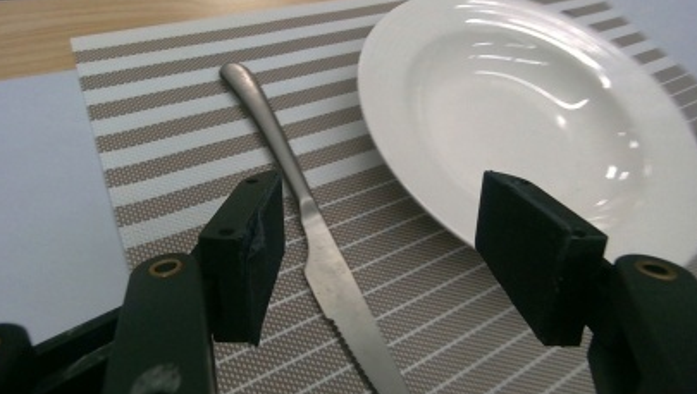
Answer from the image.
Prompt: Give me the range from the camera to the spot at pixel [193, 55]. Measure in cm. A rough figure will do.
Response: 23

Prompt: Let me know the depth of the spot at pixel [506, 148]. Measure in cm. A rough figure will do.
Response: 24

Prompt: Quick one: the spot at pixel [241, 217] nearer the lens than the spot at pixel [193, 234]?
Response: yes

Prompt: Which is nearer to the camera, would you say: the spot at pixel [425, 324] or the spot at pixel [207, 243]?
Response: spot at pixel [207, 243]

Prompt: Looking at this photo, what's the depth of the slim silver metal table knife at pixel [319, 236], in cm? A rough figure will do.
Response: 19

Prompt: Find out if the spot at pixel [81, 188] is farther than 36 cm from the camera
Response: no

